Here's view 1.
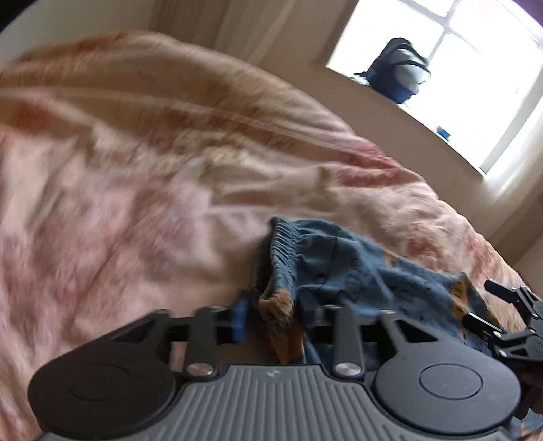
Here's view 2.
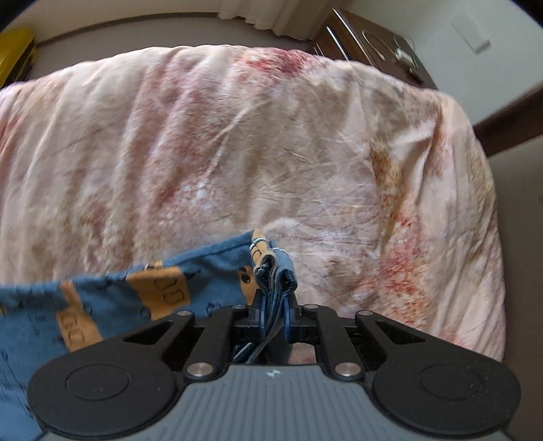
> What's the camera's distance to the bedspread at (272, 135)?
22.8 centimeters
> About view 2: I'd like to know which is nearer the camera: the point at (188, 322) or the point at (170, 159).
The point at (188, 322)
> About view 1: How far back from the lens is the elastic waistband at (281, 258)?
15.6 centimeters
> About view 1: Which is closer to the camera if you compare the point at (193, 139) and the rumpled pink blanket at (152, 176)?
The rumpled pink blanket at (152, 176)
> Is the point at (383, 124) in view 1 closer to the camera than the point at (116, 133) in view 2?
No
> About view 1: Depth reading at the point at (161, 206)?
18.5 centimeters
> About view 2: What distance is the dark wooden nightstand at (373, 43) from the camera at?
57.2 centimeters
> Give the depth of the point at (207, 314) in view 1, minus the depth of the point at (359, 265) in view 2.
-15.8 centimeters
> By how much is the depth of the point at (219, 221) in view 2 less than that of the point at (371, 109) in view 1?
115.3 centimeters
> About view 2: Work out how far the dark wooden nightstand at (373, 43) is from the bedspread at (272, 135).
67.5 centimeters
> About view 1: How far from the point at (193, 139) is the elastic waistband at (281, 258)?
17.7 centimeters
